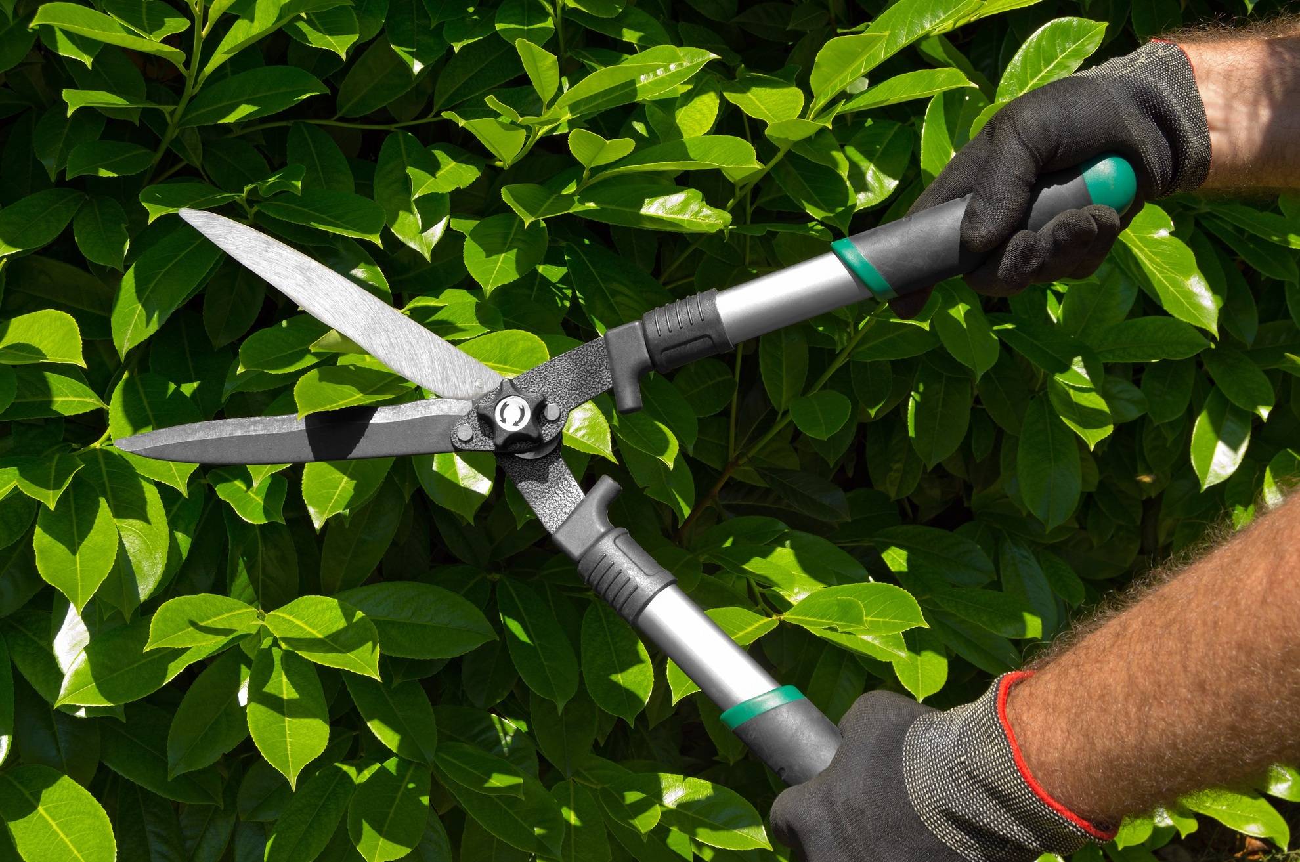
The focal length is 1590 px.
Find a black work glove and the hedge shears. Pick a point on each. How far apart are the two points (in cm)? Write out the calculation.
Black work glove: at (1060, 140), depth ≈ 89.1 cm
Hedge shears: at (576, 383), depth ≈ 87.9 cm
Difference in the image plane ≈ 30.3 cm
Depth difference = 89.1 − 87.9 = 1.2 cm
Total distance = √(difference in the image plane² + depth difference²) = √(30.3² + 1.2²) = 30.3 cm
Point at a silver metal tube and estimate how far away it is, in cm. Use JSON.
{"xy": [788, 297], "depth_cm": 86.1}
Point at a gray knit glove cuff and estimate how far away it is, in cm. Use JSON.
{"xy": [1164, 111], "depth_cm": 93.6}
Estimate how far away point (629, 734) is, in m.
1.148
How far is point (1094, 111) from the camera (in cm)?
90.0
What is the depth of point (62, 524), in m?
0.889
